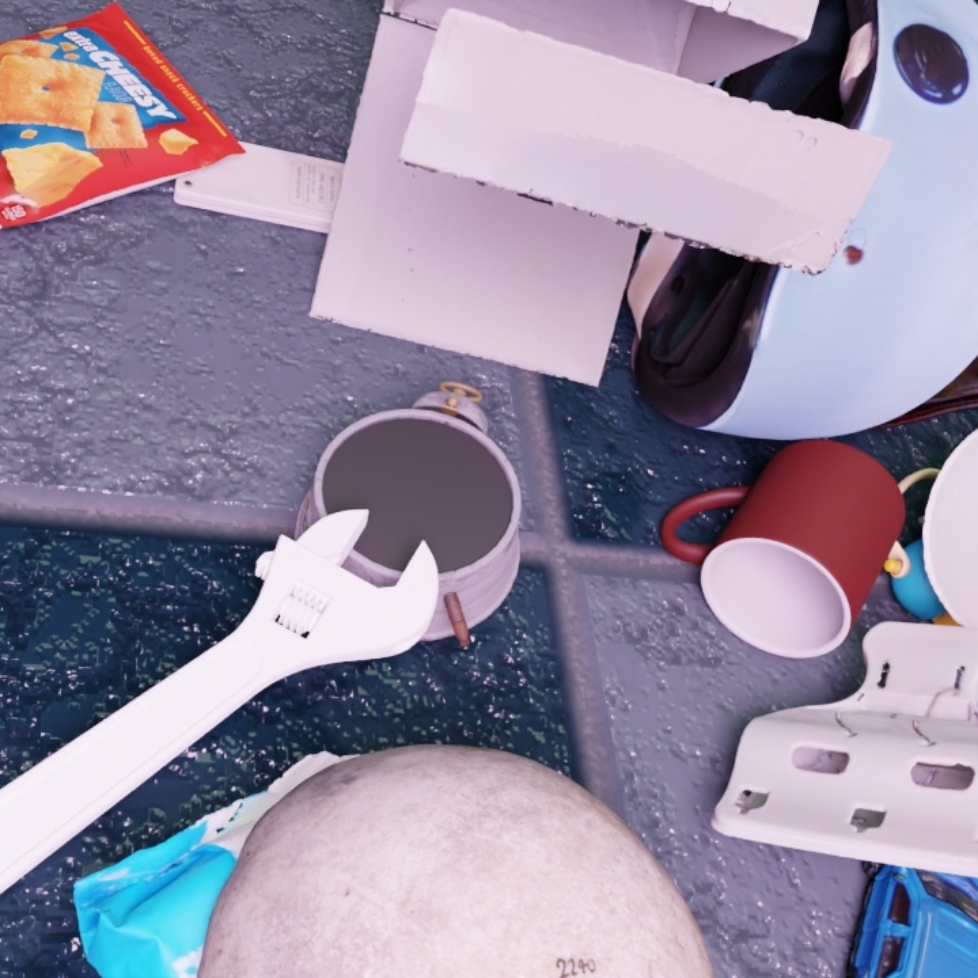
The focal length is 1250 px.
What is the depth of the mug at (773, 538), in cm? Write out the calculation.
Edge pixels: (711, 612), (895, 478)
Actual size ~ 11.2 cm
Size in pixels = sqrt((895 - 711)**2 + (612 - 478)**2) = 228 px
Depth = focal length * actual size / size in pixels = 1250 * 11.2 / 228 = 61.4 cm
